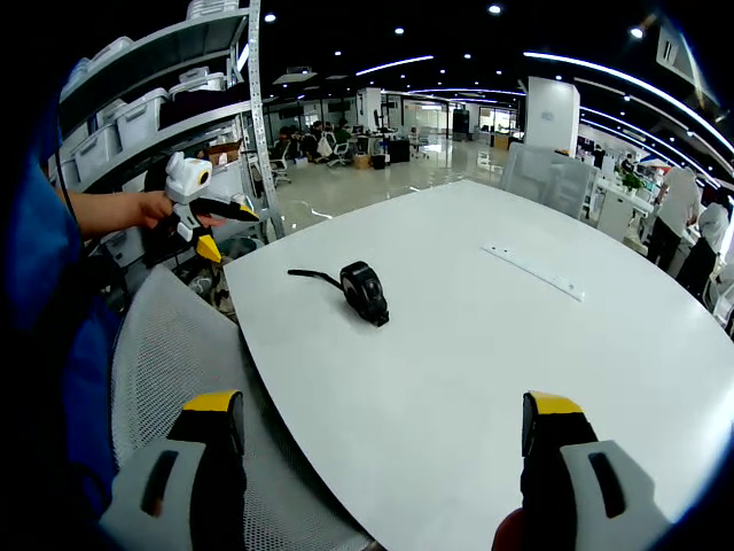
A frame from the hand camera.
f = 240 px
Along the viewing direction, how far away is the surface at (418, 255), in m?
roughly 0.572 metres
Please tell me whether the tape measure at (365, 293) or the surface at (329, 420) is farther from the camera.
the tape measure at (365, 293)
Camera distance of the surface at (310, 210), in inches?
roughly 119.9 inches
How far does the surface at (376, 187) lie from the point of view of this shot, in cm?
roughly 357.4 centimetres
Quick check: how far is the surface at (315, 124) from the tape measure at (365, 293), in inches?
roughly 244.8 inches
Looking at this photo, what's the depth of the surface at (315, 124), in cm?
roughly 499.8 centimetres
